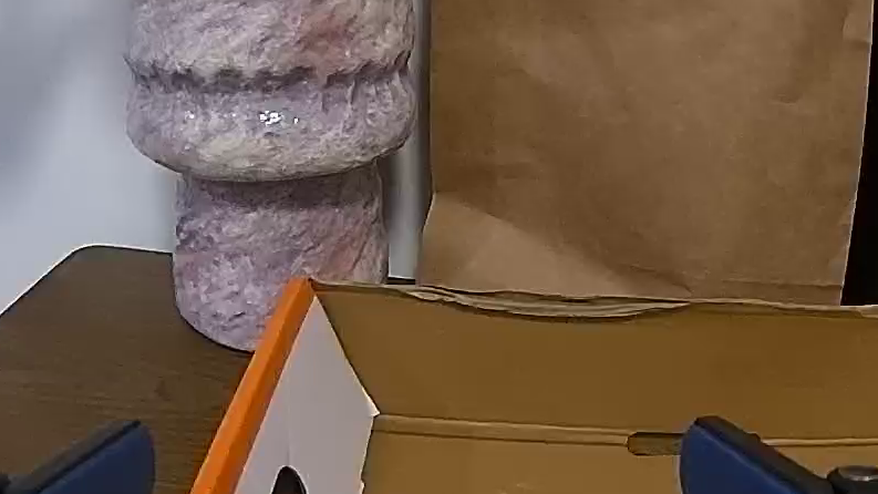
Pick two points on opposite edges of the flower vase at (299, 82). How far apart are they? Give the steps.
True span ~ 12.3 cm
Edge pixels: (131, 87), (411, 79)
Apparent span = sqrt((411 - 131)**2 + (87 - 79)**2) = 280 px
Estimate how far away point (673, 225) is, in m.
0.357
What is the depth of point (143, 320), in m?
0.410
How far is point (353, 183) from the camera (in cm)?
37.5
